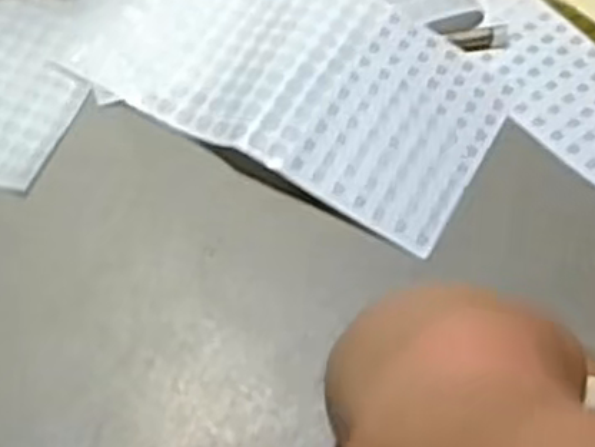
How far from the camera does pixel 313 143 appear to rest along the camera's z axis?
0.506 m

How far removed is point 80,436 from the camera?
0.434 meters

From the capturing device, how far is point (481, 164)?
1.700 ft

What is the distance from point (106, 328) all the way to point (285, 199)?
10.7 cm

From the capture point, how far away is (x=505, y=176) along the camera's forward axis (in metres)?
0.513

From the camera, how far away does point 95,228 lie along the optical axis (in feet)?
1.581

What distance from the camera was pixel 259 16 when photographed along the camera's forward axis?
544 mm

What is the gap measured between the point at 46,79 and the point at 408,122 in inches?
7.57

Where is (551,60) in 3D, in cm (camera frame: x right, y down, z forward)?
(13.7, -8.8, 55.8)

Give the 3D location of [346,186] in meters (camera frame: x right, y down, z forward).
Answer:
(0.024, -0.018, 0.498)

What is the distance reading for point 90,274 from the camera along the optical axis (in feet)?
1.550

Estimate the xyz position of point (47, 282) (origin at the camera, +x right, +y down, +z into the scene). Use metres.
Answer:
(-0.117, 0.028, 0.468)

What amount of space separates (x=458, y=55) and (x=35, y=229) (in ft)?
0.795

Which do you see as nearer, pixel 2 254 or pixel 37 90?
pixel 2 254

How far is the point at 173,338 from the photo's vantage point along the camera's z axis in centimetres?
46.3

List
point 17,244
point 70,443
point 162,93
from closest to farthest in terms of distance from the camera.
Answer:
point 70,443 < point 17,244 < point 162,93

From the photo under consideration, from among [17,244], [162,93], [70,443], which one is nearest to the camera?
[70,443]

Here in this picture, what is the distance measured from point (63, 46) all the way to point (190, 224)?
0.434ft

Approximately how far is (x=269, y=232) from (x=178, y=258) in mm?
46

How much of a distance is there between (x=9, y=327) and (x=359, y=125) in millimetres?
199

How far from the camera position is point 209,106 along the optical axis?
1.699 ft

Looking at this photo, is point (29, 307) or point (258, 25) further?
point (258, 25)

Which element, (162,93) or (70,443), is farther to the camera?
(162,93)
